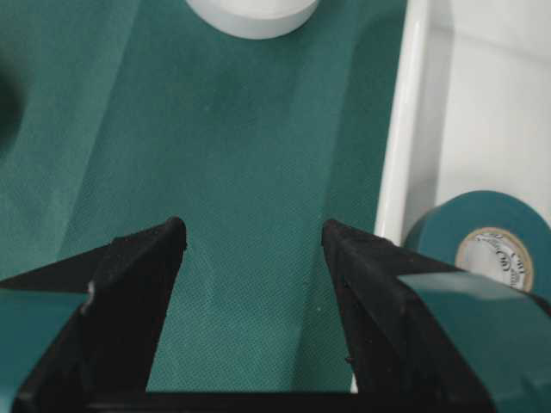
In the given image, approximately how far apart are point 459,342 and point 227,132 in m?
0.196

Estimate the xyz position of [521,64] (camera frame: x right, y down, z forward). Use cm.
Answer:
(13.3, -8.0, 29.9)

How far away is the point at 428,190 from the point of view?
0.892ft

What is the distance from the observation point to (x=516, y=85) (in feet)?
0.970

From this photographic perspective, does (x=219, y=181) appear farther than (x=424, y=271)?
Yes

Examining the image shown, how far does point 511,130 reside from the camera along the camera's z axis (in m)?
0.288

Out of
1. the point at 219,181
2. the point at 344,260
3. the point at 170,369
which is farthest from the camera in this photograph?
the point at 219,181

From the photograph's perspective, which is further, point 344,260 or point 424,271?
point 344,260

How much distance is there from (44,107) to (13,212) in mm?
49

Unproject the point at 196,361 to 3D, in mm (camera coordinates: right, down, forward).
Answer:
(-32, 62, 234)

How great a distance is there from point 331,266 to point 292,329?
106 mm

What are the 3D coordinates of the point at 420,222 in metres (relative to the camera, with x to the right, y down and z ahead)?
(0.069, 0.004, 0.262)

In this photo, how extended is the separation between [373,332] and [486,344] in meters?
0.046

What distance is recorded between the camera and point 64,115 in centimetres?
24.8

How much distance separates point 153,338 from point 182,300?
113mm

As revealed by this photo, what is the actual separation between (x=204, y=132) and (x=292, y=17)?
6.7cm

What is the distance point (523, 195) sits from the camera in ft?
0.922

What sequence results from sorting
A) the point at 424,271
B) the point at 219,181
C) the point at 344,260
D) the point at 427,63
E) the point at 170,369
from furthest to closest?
the point at 427,63, the point at 219,181, the point at 170,369, the point at 344,260, the point at 424,271

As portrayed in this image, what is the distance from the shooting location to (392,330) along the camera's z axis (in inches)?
3.88

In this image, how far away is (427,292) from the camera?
0.307ft

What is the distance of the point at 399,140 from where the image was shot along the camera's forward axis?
0.232 meters

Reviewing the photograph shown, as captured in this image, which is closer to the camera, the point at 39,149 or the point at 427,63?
the point at 39,149

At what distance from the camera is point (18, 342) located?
0.255 feet
